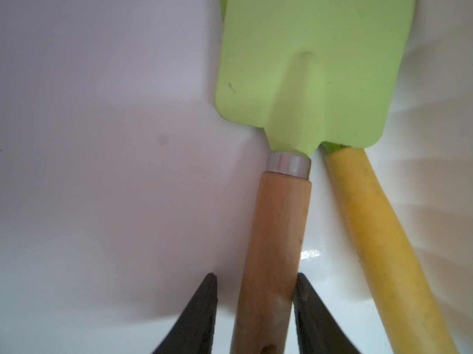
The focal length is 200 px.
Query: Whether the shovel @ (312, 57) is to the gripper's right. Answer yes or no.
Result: yes
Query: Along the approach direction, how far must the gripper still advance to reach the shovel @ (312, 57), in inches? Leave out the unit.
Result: 1.0
